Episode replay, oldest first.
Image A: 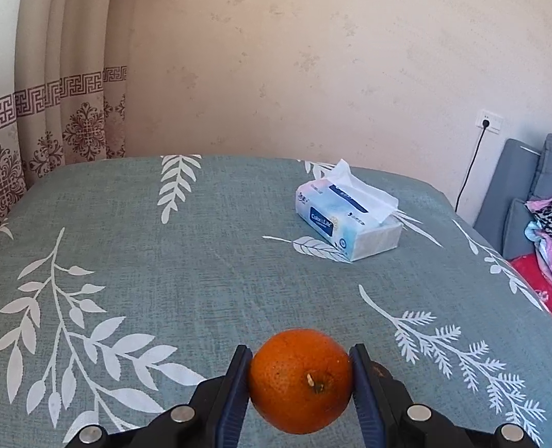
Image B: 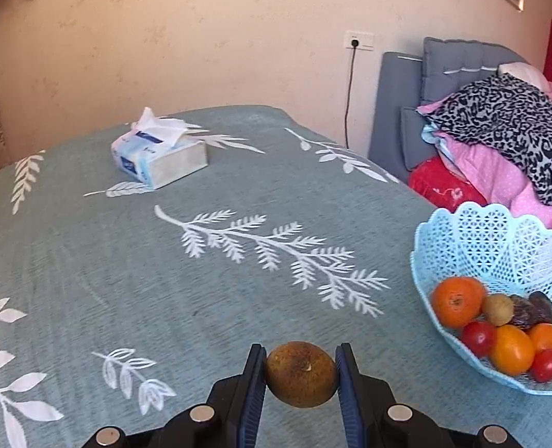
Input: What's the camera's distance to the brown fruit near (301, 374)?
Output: Looks like 9.8 centimetres.
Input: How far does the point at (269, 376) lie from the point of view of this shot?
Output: Looks like 10.2 centimetres.
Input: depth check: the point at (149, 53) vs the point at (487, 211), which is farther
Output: The point at (149, 53) is the farther one.
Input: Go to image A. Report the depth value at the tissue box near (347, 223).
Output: 37.0 centimetres, roughly.
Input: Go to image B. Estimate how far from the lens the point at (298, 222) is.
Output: Close to 34.9 centimetres.
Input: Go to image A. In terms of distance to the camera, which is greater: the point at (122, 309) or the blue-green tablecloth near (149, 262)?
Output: Looks like the blue-green tablecloth near (149, 262).
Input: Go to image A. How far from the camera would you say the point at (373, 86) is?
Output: It's 110.6 centimetres away.
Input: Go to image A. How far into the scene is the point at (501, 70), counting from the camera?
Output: The depth is 109.8 centimetres.
